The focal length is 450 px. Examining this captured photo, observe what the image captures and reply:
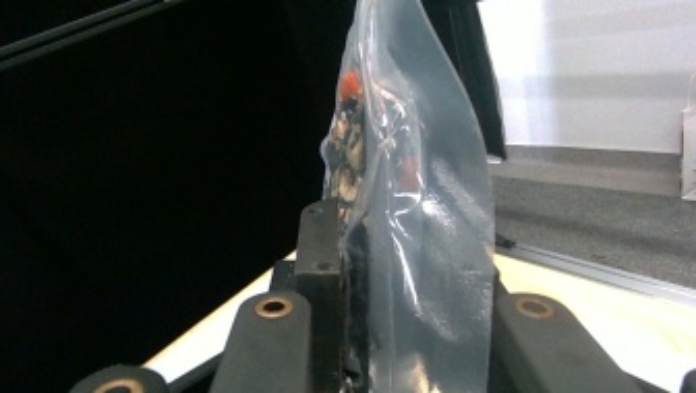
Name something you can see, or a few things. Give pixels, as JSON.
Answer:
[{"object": "bag", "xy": [407, 170]}]

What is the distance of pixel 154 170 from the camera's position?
3.790ft

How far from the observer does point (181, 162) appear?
1195 millimetres

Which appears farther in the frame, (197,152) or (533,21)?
(533,21)

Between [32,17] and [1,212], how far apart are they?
424 mm

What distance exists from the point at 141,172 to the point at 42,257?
0.301m

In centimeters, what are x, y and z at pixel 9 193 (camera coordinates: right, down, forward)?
(-75.0, -0.7, 96.7)

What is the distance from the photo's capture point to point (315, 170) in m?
1.475

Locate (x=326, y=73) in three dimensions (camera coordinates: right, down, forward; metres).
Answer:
(-0.068, -0.378, 1.394)

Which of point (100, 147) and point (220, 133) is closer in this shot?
point (100, 147)

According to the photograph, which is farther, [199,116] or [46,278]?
[199,116]

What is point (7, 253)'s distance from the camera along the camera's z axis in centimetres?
98.3

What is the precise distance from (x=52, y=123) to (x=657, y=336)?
1.143 m

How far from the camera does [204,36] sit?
1165 mm

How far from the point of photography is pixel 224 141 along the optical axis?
125.9 centimetres

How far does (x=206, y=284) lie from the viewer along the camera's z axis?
1304 millimetres

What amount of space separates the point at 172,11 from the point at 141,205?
492 millimetres

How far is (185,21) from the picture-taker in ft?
3.690
